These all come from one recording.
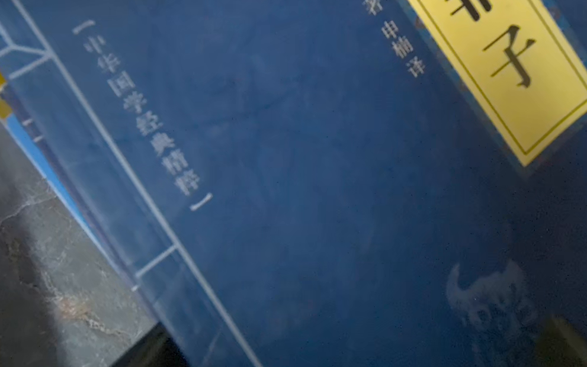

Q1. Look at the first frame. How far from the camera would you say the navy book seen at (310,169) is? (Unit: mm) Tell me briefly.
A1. Depth: 95 millimeters.

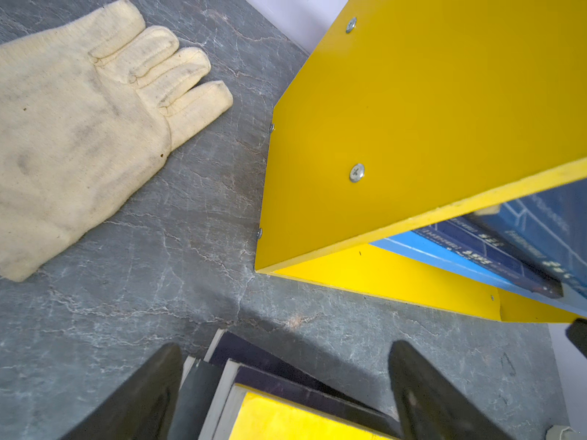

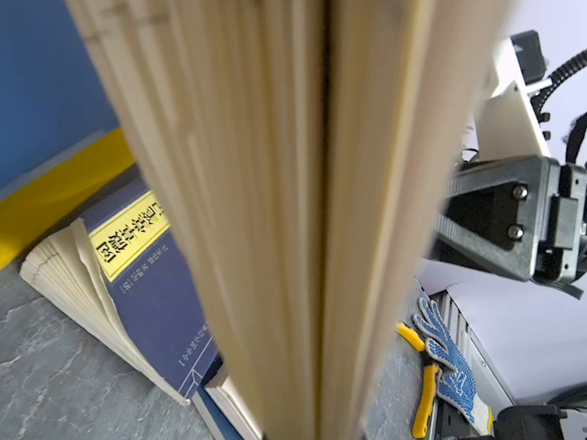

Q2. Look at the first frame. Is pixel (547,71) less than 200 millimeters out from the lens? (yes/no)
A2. yes

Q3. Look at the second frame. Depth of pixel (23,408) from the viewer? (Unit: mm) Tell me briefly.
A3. Close to 140 millimeters.

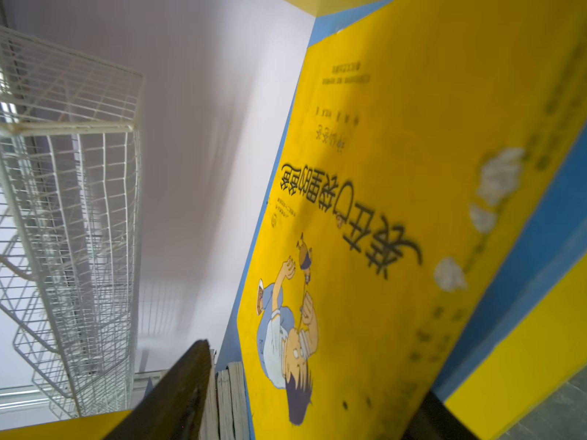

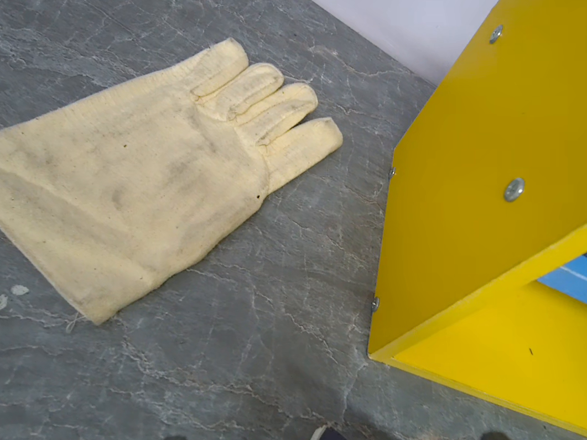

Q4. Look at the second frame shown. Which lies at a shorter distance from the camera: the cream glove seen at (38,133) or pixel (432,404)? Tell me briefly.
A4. It's pixel (432,404).

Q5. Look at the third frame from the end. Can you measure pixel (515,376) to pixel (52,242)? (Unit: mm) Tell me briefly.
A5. Just about 831 millimeters.

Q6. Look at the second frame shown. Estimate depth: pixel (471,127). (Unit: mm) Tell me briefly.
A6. Its depth is about 98 millimeters.

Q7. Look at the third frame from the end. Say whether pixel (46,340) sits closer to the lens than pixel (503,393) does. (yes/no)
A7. yes

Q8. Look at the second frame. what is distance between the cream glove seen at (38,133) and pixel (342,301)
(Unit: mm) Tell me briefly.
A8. approx 313 millimeters

